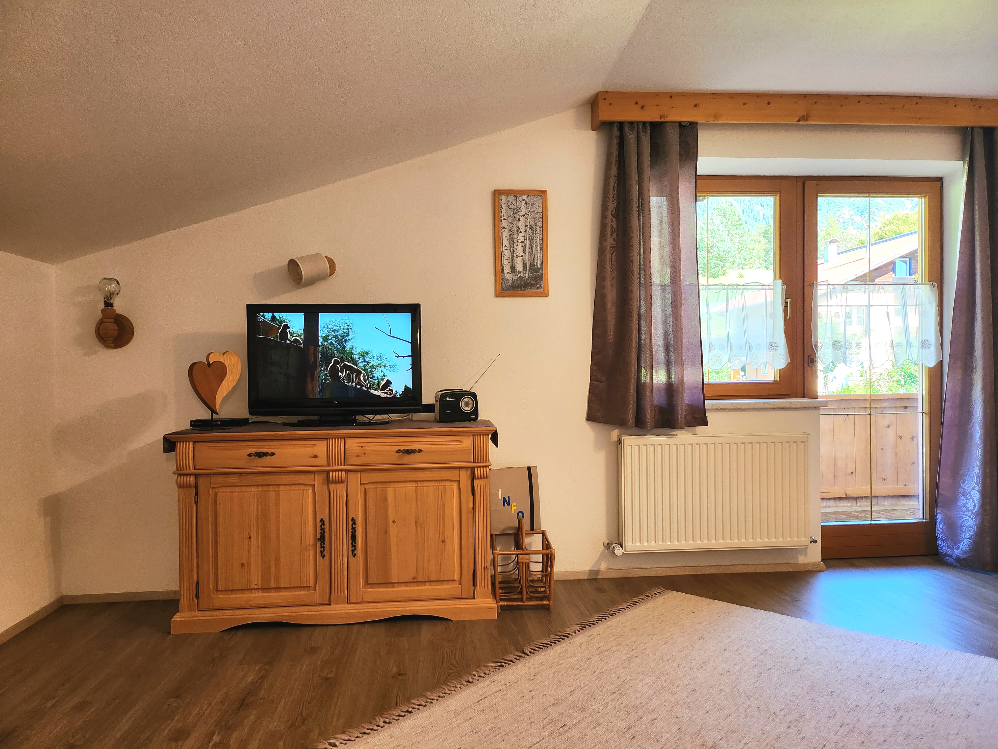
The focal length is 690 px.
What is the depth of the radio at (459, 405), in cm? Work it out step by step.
Endpoints: (435, 405), (478, 405)
True size ≈ 21.7 cm
Size in the image = 478 − 435 = 43 px
Distance = focal length × true size / size in the image = 690 × 21.7 / 43 = 348.2 cm
